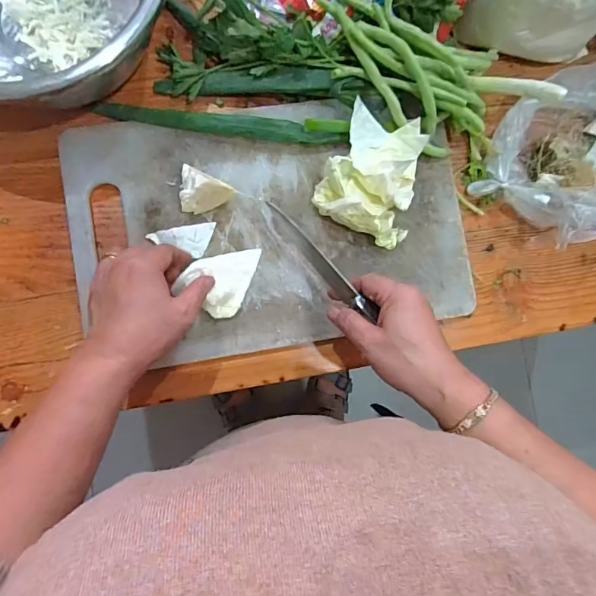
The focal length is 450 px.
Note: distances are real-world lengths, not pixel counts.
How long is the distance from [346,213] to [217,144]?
0.497 feet

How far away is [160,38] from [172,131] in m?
0.103

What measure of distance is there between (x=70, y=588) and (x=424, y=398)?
9.74 inches

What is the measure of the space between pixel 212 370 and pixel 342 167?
0.807 ft

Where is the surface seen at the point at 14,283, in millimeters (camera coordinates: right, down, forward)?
(-278, -14, 436)

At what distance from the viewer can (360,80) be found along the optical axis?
447mm

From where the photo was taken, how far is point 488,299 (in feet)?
1.584

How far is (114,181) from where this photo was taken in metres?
0.440

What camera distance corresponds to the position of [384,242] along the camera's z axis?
45.2cm

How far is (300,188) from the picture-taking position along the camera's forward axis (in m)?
0.462

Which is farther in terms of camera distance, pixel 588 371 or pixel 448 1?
pixel 588 371

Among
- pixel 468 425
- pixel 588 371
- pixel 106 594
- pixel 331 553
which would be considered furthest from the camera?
pixel 588 371

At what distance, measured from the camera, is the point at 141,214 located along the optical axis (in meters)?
0.445

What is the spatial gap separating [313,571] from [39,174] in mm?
447

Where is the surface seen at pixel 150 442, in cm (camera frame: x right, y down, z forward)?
(-34.7, 33.8, 104.4)

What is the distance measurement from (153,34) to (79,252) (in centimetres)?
23.7

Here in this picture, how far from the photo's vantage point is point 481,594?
175mm

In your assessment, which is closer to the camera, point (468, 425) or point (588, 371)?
point (468, 425)

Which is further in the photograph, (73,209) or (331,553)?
(73,209)

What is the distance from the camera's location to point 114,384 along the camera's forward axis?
12.74 inches

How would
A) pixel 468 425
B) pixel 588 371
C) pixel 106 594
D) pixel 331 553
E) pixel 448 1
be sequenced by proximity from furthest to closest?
pixel 588 371 → pixel 448 1 → pixel 468 425 → pixel 331 553 → pixel 106 594

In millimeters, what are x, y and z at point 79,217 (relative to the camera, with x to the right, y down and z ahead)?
(-214, -79, 436)

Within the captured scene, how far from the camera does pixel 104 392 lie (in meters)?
0.319
